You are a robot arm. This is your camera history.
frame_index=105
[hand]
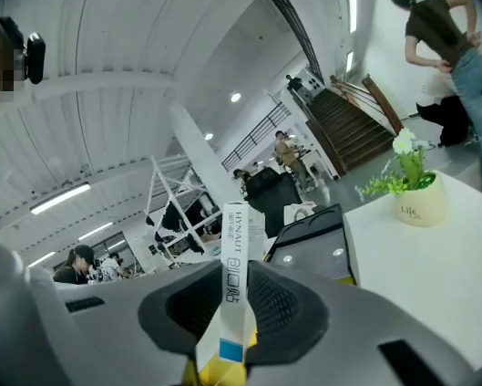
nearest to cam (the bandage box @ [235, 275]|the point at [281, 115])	The bandage box @ [235, 275]
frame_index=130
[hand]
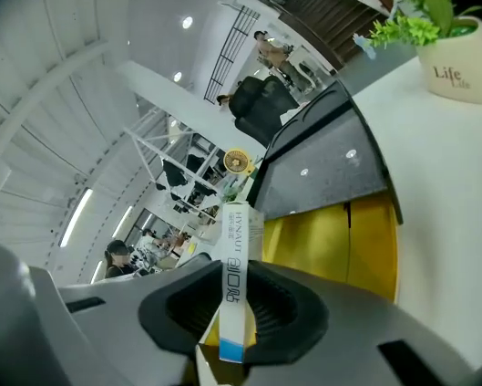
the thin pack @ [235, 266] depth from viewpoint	0.09 metres
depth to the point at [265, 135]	1.10 metres
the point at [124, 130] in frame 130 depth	1.16 metres
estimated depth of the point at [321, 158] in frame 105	2.66 metres
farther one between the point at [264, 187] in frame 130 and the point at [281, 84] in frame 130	The point at [281, 84] in frame 130
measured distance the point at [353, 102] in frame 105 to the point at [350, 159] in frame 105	2.24 metres
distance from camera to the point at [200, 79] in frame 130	6.24 metres
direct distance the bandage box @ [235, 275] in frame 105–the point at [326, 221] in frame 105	0.31 metres
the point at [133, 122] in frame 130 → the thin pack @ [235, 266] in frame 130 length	3.22 metres
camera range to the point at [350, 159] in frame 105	2.32 metres
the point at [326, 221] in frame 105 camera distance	0.31 metres
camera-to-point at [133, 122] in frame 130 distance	2.10 metres
